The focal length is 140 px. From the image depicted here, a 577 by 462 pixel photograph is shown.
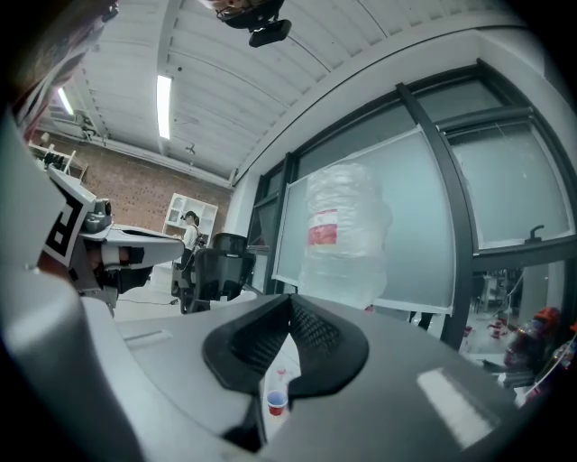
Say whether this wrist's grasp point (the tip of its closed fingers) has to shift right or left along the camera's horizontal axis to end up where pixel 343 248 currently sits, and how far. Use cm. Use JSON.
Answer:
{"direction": "right", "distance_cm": 13.9}

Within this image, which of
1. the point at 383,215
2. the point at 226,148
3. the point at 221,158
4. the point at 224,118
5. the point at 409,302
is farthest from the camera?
the point at 221,158

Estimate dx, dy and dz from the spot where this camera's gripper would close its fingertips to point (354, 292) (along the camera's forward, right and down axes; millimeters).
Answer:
(213, 174, 118)

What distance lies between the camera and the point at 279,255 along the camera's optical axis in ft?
5.298

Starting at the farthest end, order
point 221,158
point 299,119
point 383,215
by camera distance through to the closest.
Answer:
1. point 221,158
2. point 299,119
3. point 383,215

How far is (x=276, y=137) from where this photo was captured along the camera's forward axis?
1.738m

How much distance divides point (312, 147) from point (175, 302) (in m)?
2.956

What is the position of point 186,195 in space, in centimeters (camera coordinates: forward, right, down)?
(256.3, -233.5, -72.0)

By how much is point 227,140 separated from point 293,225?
77.37 inches

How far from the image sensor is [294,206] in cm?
162.2

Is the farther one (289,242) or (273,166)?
(273,166)

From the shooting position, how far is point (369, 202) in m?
0.337

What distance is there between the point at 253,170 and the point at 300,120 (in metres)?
1.417

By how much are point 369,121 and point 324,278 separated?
1.628 m

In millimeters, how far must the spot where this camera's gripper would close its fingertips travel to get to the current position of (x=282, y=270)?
1474

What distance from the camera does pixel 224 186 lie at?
299.8 centimetres

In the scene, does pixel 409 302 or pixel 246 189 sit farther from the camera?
pixel 246 189

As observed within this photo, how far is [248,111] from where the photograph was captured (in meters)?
1.509

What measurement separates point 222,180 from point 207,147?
2.537ft

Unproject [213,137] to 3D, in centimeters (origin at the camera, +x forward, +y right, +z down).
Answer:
(196.6, -137.7, -159.4)

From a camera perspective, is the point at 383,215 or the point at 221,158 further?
the point at 221,158

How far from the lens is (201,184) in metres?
2.781

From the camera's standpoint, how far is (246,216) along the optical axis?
239.2cm

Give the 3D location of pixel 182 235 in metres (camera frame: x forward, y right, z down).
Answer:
(2.397, -2.251, 0.153)

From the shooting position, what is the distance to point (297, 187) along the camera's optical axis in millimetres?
1670

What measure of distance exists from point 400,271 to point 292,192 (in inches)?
55.87

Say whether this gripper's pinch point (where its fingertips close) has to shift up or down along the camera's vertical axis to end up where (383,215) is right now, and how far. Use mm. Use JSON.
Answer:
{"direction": "up", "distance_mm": 87}
